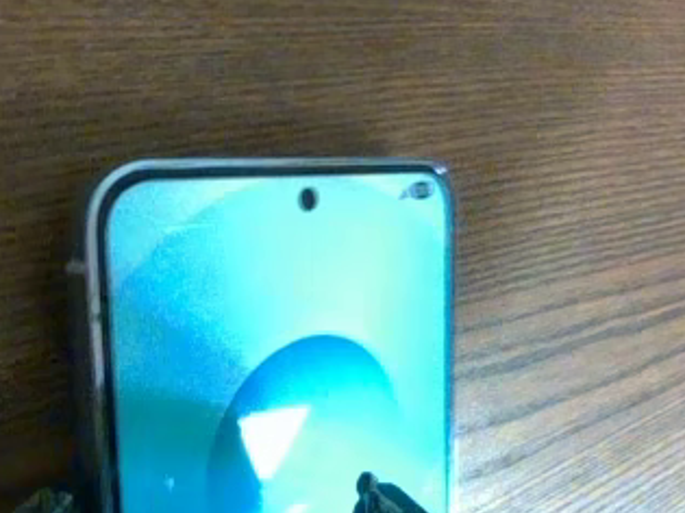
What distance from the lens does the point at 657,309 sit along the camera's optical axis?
0.200 meters

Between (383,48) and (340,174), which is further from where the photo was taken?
(383,48)

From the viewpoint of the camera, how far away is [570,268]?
0.173m

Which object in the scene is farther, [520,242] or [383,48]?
[520,242]

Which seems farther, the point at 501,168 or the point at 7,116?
the point at 501,168

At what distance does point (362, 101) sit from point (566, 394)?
0.294 feet

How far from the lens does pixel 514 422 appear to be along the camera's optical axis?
161mm

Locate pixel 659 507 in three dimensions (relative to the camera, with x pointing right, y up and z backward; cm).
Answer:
(8.5, -6.9, -20.6)

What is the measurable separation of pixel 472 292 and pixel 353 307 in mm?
46

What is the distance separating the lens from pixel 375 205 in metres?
0.113

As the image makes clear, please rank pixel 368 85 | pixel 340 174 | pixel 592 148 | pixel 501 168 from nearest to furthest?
1. pixel 340 174
2. pixel 368 85
3. pixel 501 168
4. pixel 592 148

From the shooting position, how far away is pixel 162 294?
0.290 feet

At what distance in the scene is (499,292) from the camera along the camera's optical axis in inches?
6.13

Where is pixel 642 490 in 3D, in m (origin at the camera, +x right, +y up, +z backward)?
(0.078, -0.062, -0.200)

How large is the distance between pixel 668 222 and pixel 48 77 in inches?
6.60

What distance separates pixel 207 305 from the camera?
0.305 feet

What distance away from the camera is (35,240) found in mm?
90

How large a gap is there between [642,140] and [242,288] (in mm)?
133

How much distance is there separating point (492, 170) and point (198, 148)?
0.229 feet

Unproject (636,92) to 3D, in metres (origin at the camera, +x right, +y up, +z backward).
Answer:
(0.071, 0.040, -0.189)

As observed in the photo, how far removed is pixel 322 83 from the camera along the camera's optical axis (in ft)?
0.400

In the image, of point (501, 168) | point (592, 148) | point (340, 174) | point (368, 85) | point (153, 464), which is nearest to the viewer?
point (153, 464)
